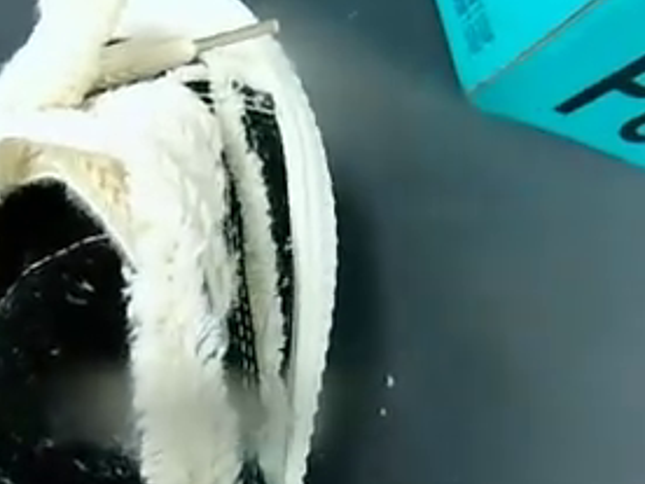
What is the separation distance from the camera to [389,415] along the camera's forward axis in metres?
0.209

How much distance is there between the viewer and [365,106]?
247 mm

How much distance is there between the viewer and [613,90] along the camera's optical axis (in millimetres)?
239

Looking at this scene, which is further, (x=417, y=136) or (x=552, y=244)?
(x=552, y=244)

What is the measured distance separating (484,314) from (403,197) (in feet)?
0.237

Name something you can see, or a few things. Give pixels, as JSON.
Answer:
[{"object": "fleece-lined shoe", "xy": [92, 333]}]

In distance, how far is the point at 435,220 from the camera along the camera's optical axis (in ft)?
0.802

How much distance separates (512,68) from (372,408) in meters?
0.185

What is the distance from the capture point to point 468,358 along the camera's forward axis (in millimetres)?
232

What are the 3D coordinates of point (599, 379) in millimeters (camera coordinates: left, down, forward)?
(-179, 78, 269)

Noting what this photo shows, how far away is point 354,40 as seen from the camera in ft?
0.845

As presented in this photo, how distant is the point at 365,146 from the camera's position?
0.240 m

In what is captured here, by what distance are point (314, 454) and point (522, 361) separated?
12.7 centimetres

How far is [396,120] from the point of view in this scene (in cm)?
25.2

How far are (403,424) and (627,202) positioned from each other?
0.254m

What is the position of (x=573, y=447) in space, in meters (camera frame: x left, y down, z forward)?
(-0.155, 0.114, 0.250)

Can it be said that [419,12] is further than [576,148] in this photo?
No
